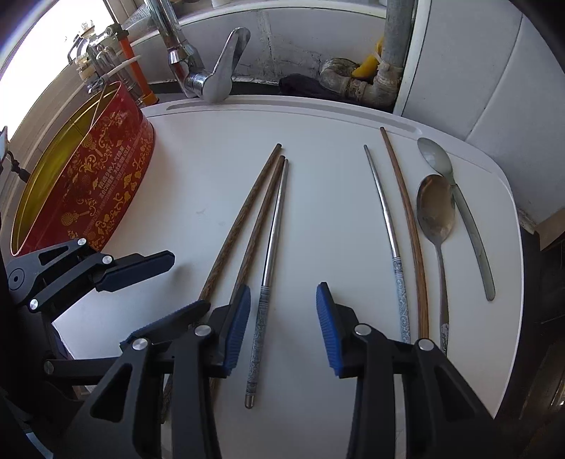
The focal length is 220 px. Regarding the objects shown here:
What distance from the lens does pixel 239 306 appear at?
100 mm

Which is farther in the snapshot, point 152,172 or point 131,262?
point 152,172

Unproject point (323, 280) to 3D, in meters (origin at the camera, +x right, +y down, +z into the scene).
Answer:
(0.024, 0.029, 0.132)

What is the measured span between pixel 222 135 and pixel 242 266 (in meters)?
0.14

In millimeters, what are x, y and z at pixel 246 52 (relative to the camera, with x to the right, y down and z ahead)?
(-65, -308, 265)

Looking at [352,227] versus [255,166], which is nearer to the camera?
[352,227]

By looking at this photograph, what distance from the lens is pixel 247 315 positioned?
115mm

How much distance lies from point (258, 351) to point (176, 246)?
0.10 meters

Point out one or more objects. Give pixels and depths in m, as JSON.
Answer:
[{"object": "chrome faucet", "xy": [211, 81], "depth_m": 0.195}, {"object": "white board", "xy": [184, 219], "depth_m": 0.163}, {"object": "patterned-handle metal chopstick", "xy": [275, 226], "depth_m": 0.148}, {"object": "wooden chopstick", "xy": [408, 211], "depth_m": 0.139}, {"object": "round red tin", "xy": [105, 184], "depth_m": 0.144}]

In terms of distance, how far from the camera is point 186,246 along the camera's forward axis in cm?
15.3

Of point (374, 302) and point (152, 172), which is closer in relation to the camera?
point (374, 302)

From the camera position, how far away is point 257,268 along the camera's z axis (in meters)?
0.14

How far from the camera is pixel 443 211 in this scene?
0.12 meters

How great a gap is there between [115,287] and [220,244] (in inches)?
3.22

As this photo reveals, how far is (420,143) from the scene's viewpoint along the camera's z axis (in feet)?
0.54

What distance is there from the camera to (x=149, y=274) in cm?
12.4

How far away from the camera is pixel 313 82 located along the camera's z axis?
252 mm

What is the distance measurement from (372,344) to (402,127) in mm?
206
